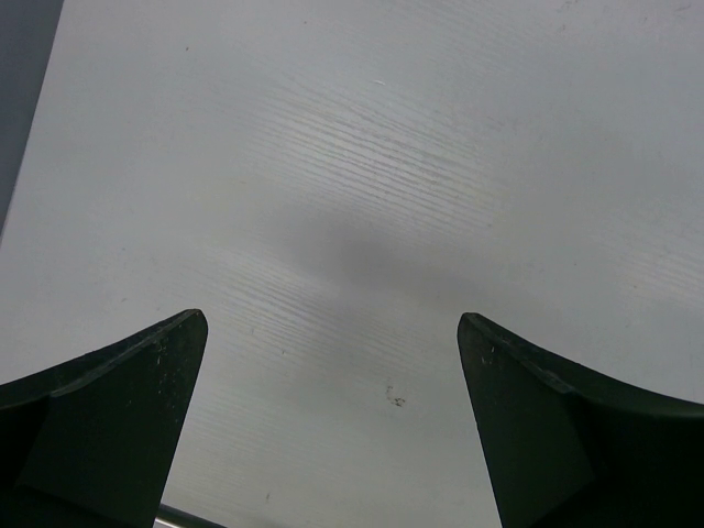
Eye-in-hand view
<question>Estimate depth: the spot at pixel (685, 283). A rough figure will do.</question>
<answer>Roughly 27 cm.</answer>
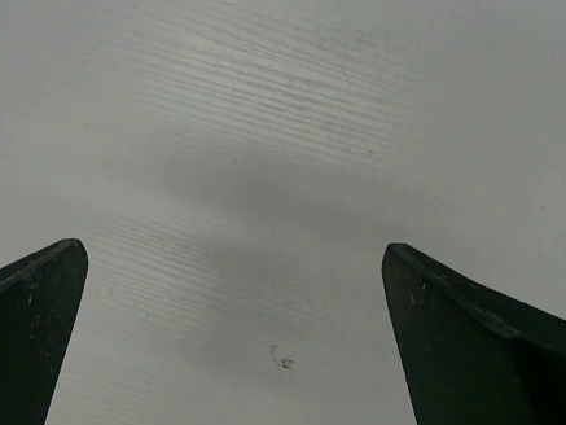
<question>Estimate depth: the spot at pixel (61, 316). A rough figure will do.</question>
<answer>Roughly 13 cm.</answer>
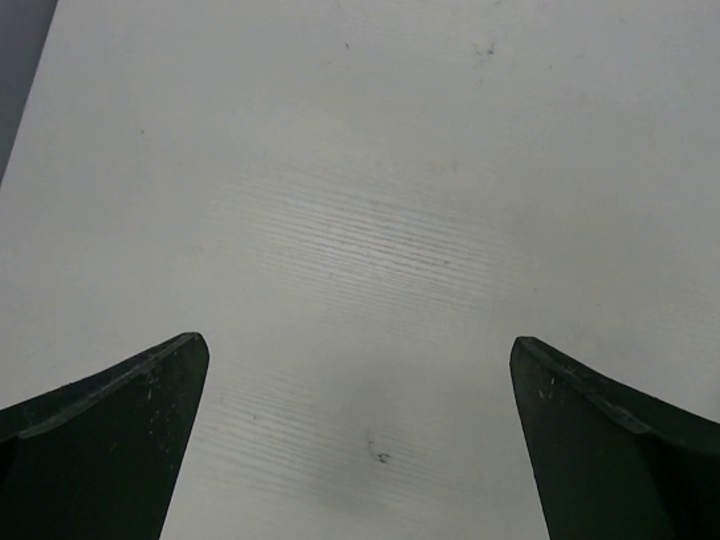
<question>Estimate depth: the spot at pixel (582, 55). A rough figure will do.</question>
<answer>Roughly 34 cm.</answer>
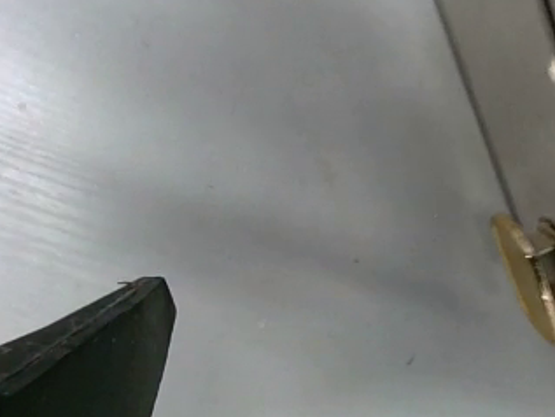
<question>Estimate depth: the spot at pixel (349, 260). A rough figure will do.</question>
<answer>Roughly 22 cm.</answer>
